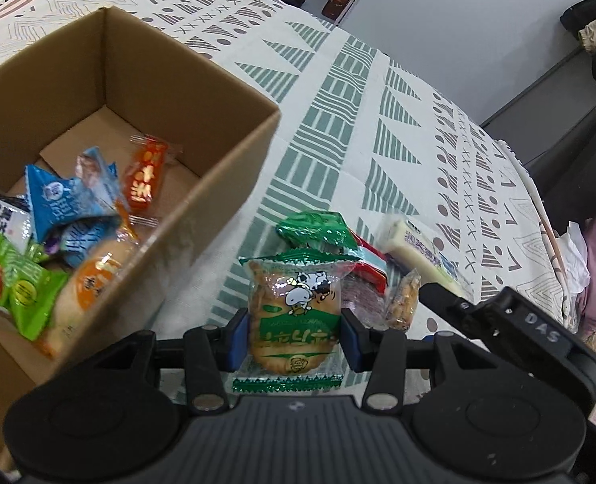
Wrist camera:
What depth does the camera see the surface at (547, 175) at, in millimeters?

about 459 millimeters

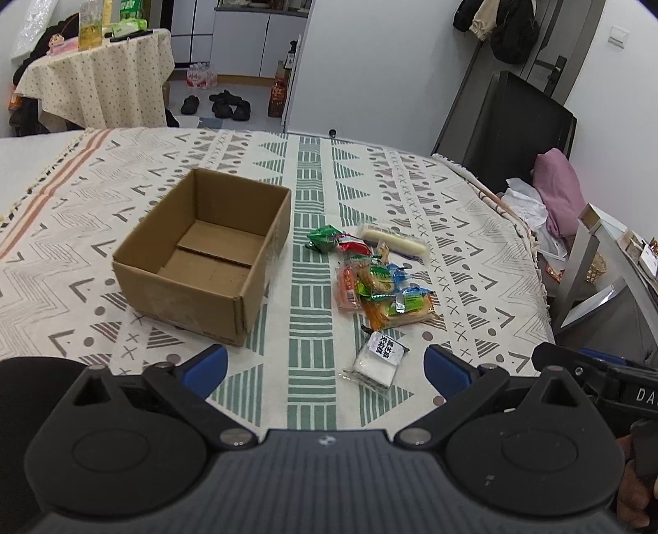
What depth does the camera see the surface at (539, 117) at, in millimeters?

about 670 millimeters

